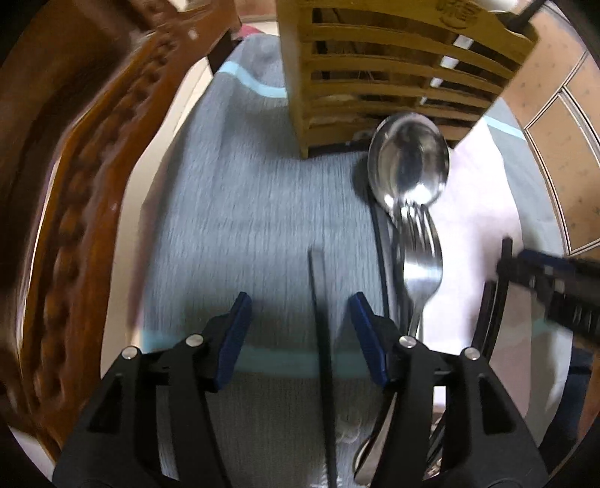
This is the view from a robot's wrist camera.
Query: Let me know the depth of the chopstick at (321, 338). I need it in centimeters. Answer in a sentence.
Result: From the viewpoint of this photo, the chopstick at (321, 338) is 11.3 cm away.
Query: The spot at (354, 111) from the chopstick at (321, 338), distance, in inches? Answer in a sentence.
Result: Measured in 3D, the distance from the spot at (354, 111) to the chopstick at (321, 338) is 5.0 in.
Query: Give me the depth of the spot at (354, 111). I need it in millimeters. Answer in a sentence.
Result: Looking through the camera, the spot at (354, 111) is about 116 mm away.
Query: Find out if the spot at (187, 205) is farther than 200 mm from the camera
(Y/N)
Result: N
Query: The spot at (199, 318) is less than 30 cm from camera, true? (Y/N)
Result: Y
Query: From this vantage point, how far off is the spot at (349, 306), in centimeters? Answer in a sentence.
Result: The camera sees the spot at (349, 306) at a depth of 11.8 cm.
